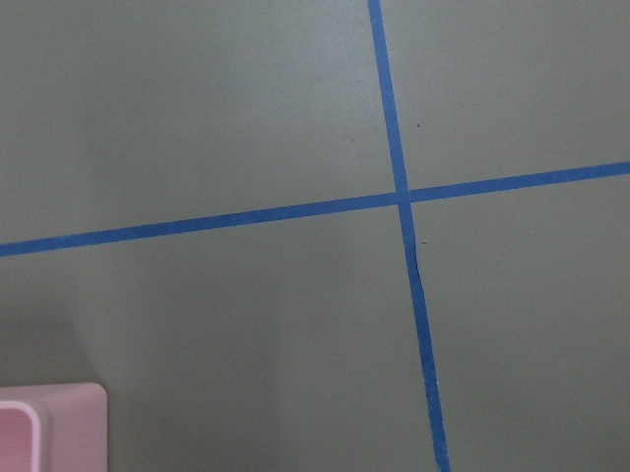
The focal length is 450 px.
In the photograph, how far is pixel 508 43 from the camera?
1.242ft

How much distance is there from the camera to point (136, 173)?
36.4 centimetres

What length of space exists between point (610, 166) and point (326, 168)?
23.1 centimetres

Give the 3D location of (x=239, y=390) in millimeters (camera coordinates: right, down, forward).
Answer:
(-57, 119, 345)

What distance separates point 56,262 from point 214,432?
0.591 feet

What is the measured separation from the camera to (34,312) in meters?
0.351

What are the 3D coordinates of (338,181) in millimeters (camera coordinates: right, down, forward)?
(18, -42, 364)

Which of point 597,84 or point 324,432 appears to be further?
point 597,84

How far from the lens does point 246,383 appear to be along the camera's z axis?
1.134 ft

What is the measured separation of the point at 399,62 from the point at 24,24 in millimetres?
316

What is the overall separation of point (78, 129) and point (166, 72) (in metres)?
0.085

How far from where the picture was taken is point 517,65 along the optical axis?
0.376m

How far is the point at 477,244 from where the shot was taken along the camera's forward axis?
359 mm

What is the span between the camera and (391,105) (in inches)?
14.63

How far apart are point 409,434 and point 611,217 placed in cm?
23.5

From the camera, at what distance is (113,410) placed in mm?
342

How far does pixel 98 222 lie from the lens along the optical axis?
359 millimetres

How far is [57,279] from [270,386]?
0.185 m

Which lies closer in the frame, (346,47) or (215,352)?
(215,352)

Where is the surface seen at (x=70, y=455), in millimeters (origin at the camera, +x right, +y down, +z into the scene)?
(-146, 133, 270)
